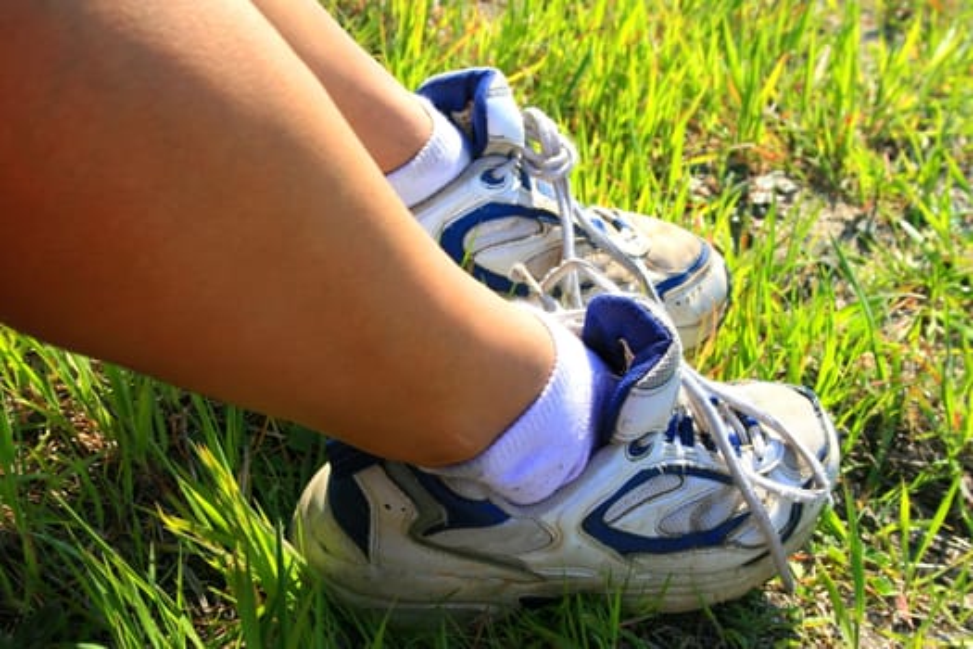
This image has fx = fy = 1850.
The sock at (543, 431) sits 877 mm from the camera.
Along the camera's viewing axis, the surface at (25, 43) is 682 mm out.
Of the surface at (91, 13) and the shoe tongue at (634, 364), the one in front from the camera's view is the surface at (91, 13).
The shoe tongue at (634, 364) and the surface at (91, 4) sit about 334 mm from each other.
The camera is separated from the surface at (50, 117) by 690 mm.
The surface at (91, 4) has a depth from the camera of 689 mm.
